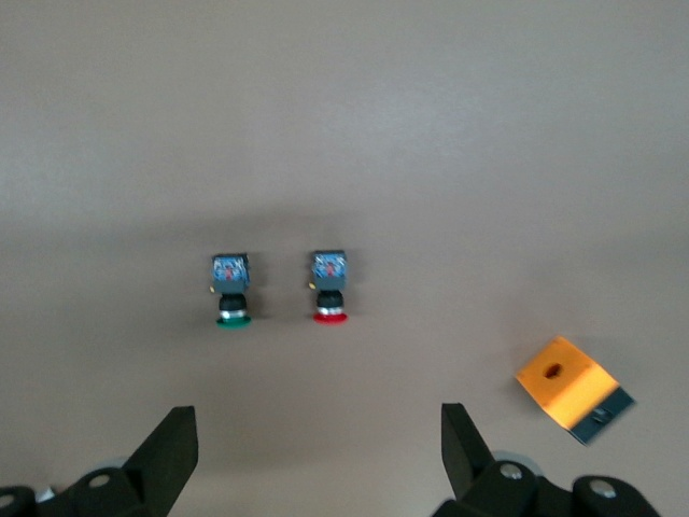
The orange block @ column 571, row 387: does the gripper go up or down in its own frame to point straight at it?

Down

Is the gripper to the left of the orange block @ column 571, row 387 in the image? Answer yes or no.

Yes

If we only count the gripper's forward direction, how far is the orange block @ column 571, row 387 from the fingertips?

Roughly 9.7 in

